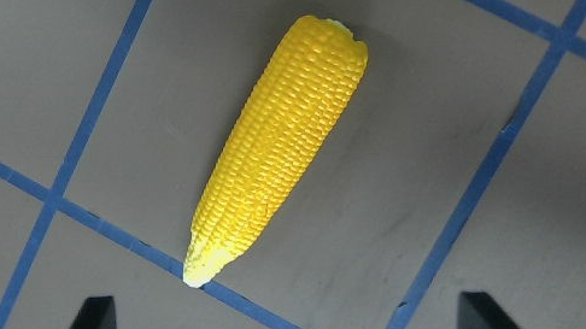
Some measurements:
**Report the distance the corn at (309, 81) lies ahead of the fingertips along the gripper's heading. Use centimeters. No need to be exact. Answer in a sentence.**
Projected onto the approach axis, the distance from the fingertips to the corn at (309, 81) comes to 15 cm.

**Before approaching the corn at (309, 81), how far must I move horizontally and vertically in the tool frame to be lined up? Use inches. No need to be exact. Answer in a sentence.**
It's 1 in right and 2 in up in the gripper's frame.

